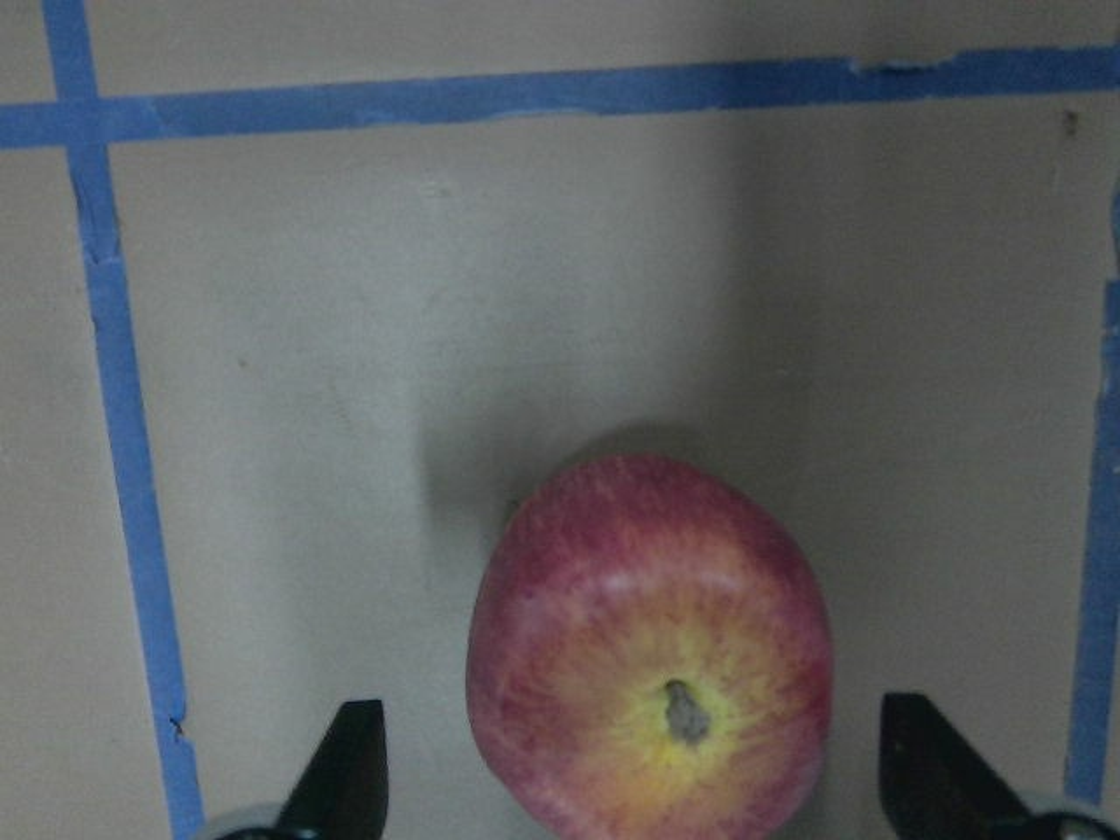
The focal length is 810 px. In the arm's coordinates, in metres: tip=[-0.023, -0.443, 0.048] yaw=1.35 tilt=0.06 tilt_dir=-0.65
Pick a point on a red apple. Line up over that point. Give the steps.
Red apple: pixel (651, 651)
Spot straight below the gripper: (627, 714)
Gap right in the image ~ 0.004 m
Gap up in the image ~ 0.019 m
Image right, in the arm's axes = (cos(yaw), sin(yaw)) = (cos(1.35), sin(1.35)) = (0.219, 0.976)
Image up, in the arm's axes = (-sin(yaw), cos(yaw)) = (-0.976, 0.219)
Move = gap right * image right + gap up * image up = 0.004 * (0.219, 0.976) + 0.019 * (-0.976, 0.219) = (-0.018, 0.008) m
Target = tip + move = (-0.023, -0.443) + (-0.018, 0.008) = (-0.041, -0.435) m
Length of the move = sqrt((-0.018)**2 + 0.008**2) = 0.01970 m
Lined up before the move (within 0.02 m)? 0.01970 < 0.02, so yes
